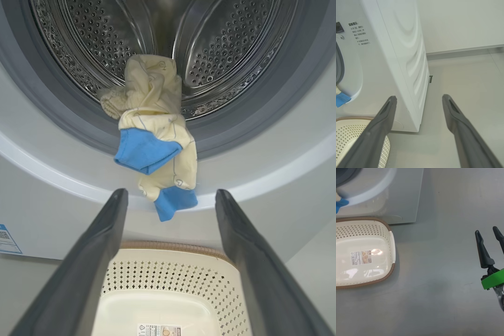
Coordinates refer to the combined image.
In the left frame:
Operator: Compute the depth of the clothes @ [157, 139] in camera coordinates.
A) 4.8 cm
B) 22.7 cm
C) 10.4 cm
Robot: B)
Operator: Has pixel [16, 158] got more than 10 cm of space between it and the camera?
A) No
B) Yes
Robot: B)
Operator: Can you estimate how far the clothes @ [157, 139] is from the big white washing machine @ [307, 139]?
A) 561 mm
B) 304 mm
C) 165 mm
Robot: C)
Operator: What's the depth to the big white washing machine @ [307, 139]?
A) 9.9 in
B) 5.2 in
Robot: A)
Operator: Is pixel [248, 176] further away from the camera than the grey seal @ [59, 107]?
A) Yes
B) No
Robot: A)
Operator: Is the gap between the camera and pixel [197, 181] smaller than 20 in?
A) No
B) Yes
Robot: B)
